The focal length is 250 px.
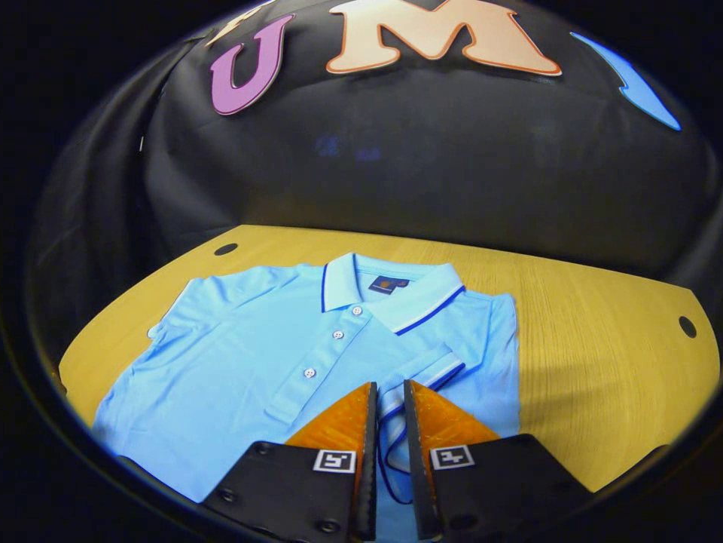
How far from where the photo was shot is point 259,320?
254 mm

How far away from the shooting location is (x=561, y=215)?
0.264 m

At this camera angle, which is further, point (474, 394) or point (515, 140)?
point (515, 140)

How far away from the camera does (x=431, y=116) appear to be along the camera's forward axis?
0.268 metres

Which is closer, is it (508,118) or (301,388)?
(301,388)

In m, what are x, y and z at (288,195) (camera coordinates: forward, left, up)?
(0.454, 0.151, 0.174)

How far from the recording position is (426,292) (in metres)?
0.264

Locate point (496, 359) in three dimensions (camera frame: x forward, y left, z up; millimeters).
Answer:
(167, -112, -85)

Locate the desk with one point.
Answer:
(599,331)

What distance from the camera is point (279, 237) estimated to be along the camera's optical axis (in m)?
0.478

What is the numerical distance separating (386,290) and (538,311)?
0.183 m

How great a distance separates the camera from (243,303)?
0.284 m

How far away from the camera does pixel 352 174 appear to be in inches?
14.86

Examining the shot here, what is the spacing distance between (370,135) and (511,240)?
0.970ft

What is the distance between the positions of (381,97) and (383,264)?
294mm

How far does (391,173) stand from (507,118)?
0.210 meters

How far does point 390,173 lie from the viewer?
351 millimetres
